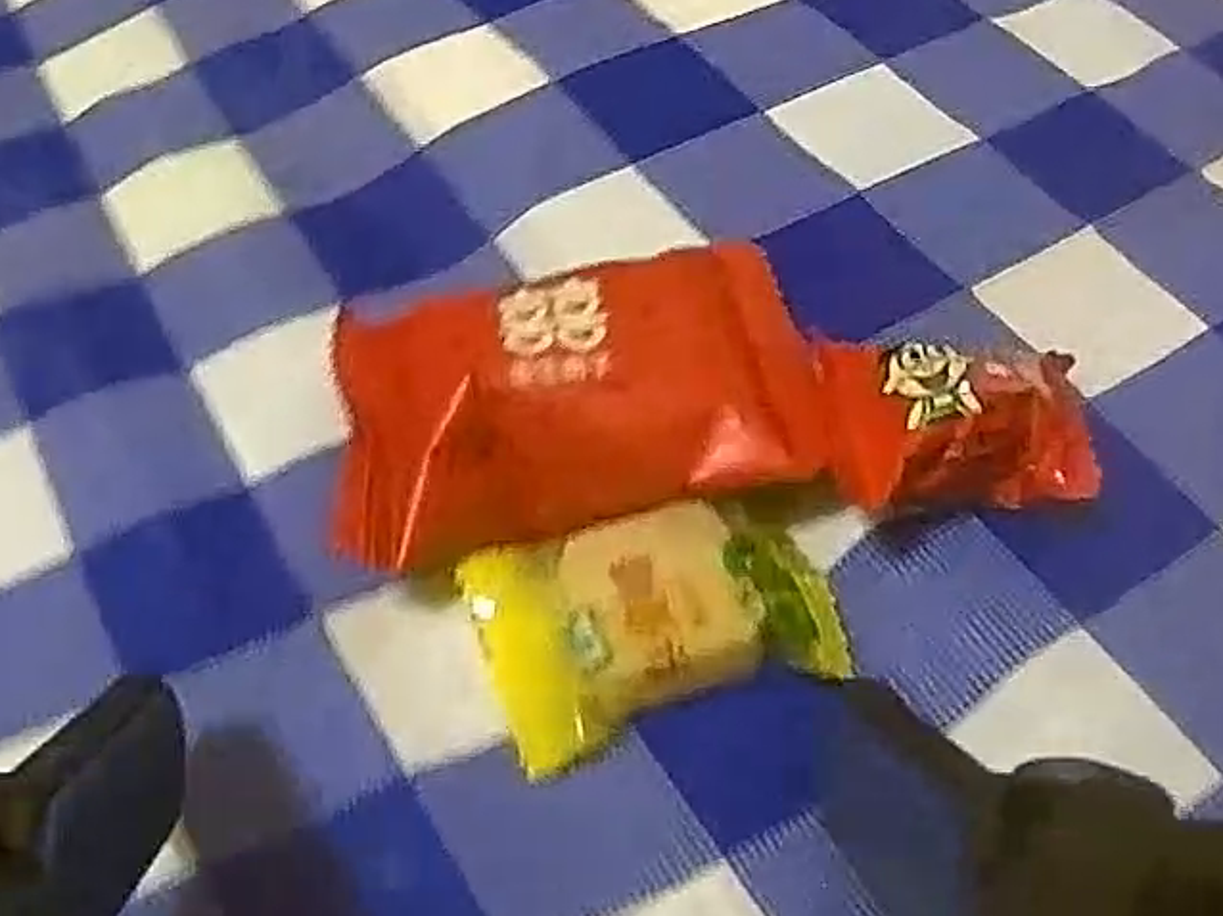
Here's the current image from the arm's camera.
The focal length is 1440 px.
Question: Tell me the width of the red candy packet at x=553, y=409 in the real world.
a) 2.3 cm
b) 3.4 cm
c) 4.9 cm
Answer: b

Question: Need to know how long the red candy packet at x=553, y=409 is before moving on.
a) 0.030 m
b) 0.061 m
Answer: b

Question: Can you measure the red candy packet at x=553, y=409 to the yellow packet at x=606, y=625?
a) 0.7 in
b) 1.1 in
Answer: b

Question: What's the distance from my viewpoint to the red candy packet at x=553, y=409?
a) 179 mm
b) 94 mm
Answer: a

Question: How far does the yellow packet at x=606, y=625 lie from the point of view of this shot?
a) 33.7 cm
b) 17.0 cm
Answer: b

